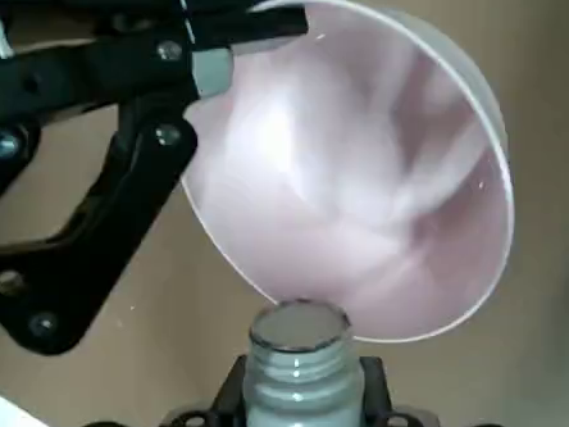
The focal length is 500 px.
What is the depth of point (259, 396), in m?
0.122
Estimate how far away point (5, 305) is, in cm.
9.7
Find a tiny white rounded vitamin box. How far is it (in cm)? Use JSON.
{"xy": [299, 400], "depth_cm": 11.9}
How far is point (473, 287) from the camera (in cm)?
15.7
